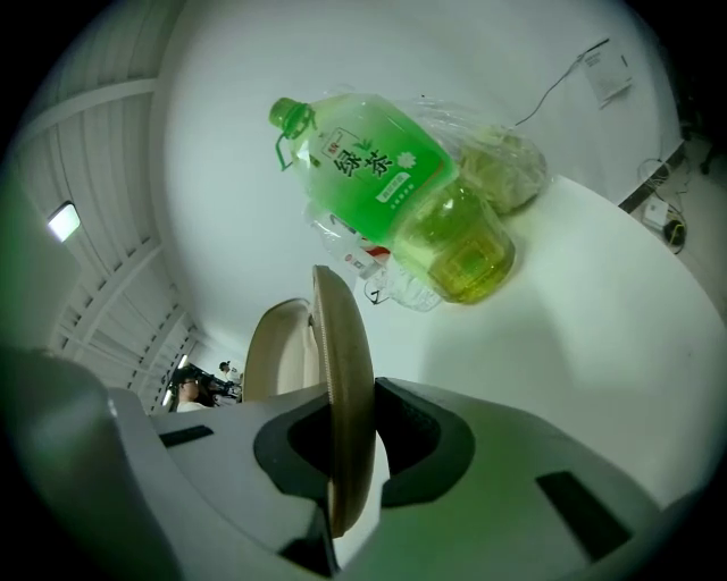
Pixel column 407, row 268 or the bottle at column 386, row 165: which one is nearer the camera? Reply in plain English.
The bottle at column 386, row 165 is nearer the lens.
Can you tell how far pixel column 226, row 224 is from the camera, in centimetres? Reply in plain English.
Somewhere near 102.4 cm.
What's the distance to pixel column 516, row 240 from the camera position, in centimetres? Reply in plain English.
Somewhere near 17.9 cm.
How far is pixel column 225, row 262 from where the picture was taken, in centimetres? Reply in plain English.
Around 130.1 cm.
